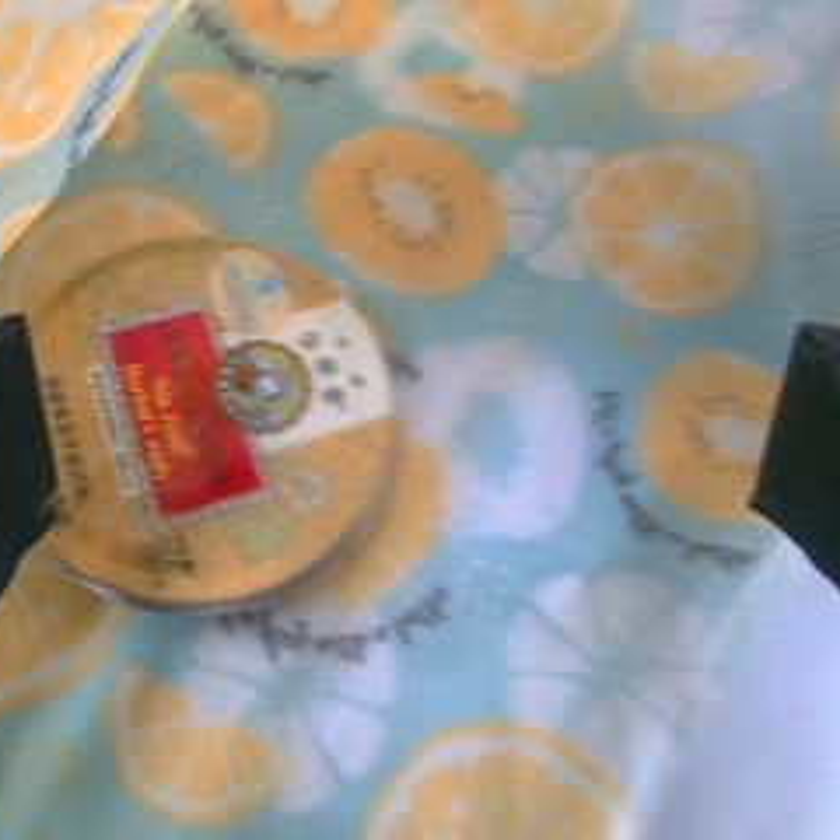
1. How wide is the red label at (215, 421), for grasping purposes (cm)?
1.4
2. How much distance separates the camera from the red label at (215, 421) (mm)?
133
